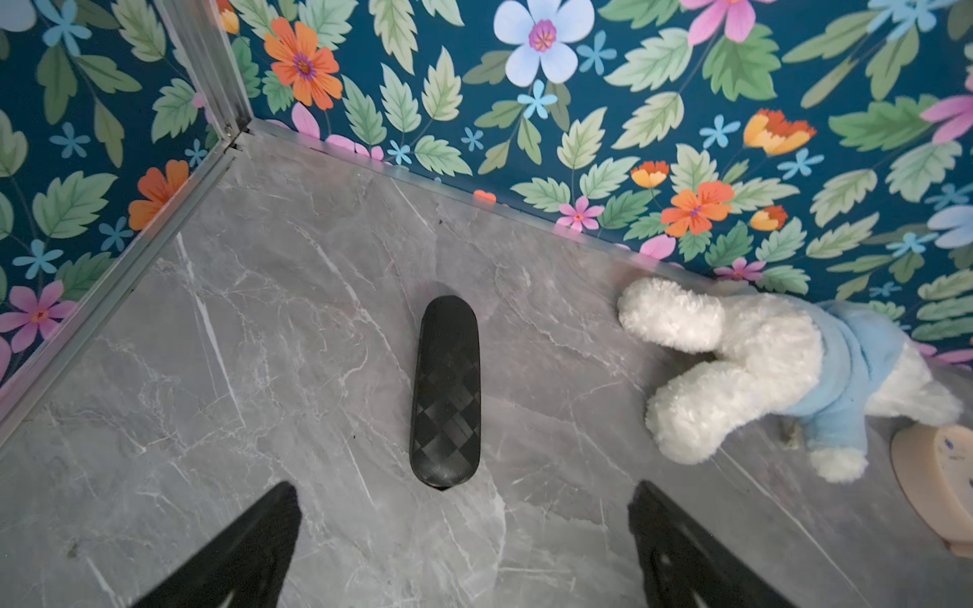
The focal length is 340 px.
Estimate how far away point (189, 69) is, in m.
0.366
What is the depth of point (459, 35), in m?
0.320
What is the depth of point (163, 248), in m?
0.339
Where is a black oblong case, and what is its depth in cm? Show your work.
Pixel: (446, 392)
Edges: (413, 390), (480, 394)
Size in the image = sqrt((480 - 413)**2 + (394 - 390)**2) = 67 px
Actual size ~ 6.1 cm
Depth = focal length * actual size / size in the image = 340 * 6.1 / 67 = 31.0 cm
